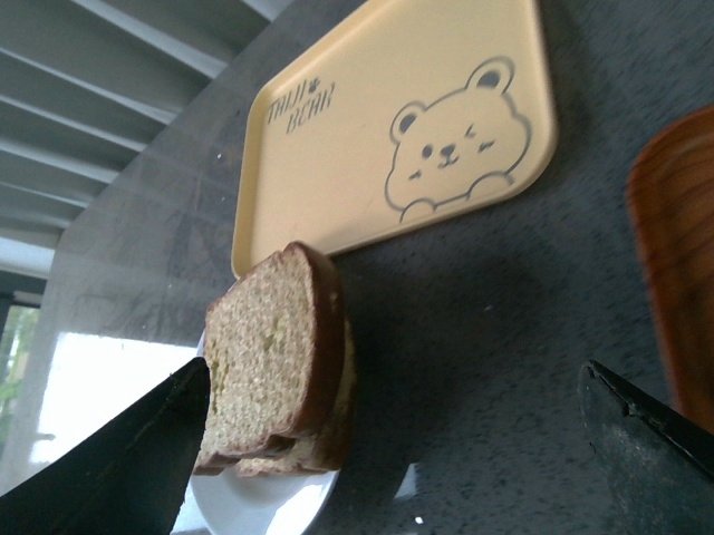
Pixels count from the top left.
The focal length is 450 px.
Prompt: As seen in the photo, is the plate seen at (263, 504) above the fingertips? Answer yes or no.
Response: no

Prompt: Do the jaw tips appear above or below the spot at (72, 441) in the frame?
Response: above

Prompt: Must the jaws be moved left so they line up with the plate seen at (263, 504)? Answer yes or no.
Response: yes

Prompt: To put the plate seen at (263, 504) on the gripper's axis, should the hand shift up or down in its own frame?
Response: down

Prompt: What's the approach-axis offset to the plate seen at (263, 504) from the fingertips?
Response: 3.9 inches

